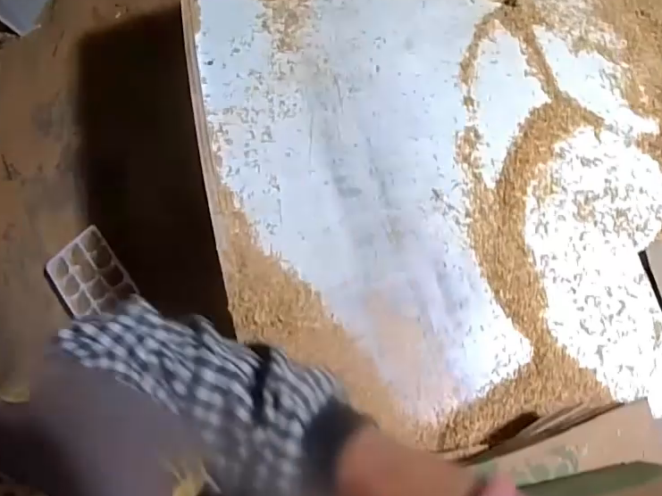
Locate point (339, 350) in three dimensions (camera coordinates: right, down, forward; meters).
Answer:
(0.008, 0.115, 0.610)

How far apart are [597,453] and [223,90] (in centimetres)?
62.5

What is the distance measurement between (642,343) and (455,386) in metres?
0.266

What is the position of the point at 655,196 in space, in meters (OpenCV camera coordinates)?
(0.467, -0.074, 0.691)

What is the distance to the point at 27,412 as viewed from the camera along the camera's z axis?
0.592 ft

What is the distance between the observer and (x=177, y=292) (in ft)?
4.034

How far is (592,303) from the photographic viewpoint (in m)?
0.644

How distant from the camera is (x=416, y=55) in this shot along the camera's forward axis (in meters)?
0.736

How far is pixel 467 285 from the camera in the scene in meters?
0.644

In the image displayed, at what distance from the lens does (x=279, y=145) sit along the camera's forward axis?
0.684 m

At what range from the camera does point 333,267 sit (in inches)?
25.36

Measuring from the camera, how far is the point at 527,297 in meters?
0.640

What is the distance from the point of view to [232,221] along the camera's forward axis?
648 millimetres

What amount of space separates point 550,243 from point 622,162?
18.6 centimetres

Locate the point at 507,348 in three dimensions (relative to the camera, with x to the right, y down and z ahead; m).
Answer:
(0.209, 0.121, 0.626)
